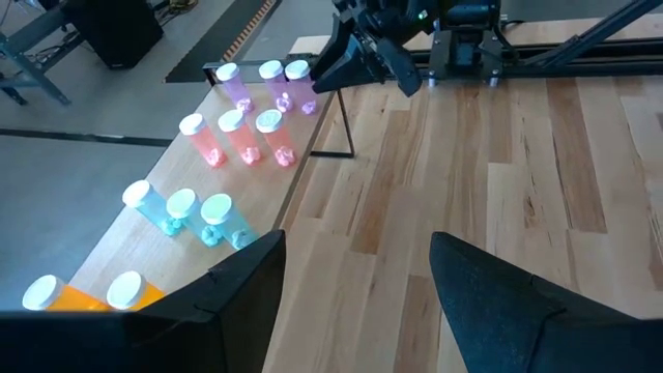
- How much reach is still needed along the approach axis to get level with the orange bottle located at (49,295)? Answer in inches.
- 4.5 inches
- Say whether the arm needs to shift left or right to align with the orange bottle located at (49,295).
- Left
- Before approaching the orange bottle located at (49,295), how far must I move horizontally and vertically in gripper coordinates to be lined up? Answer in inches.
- 9.0 inches left and 4.3 inches down
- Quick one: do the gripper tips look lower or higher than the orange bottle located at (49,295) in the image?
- Higher
